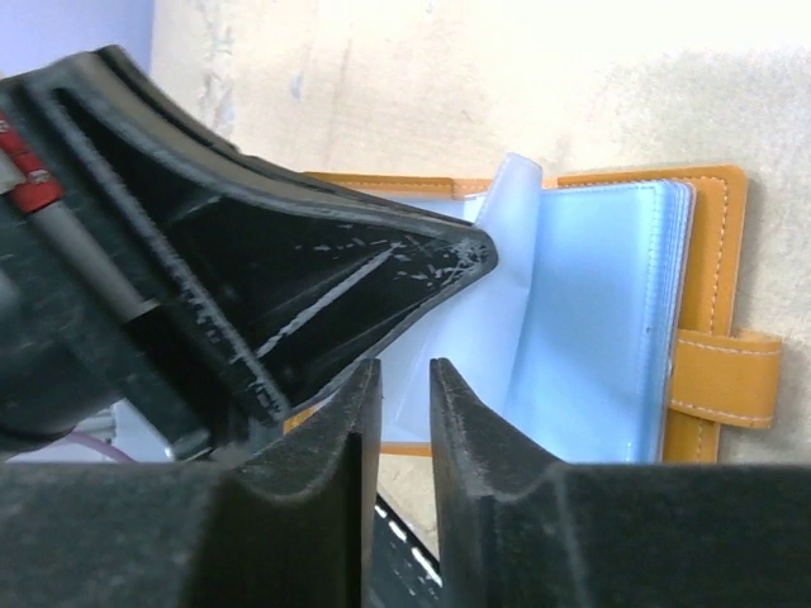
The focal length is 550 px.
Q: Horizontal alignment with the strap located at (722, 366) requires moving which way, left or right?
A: right
